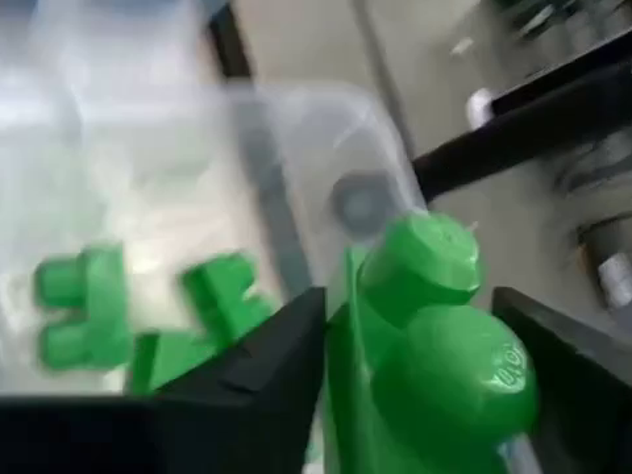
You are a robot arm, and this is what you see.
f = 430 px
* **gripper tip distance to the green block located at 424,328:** 0.03 m
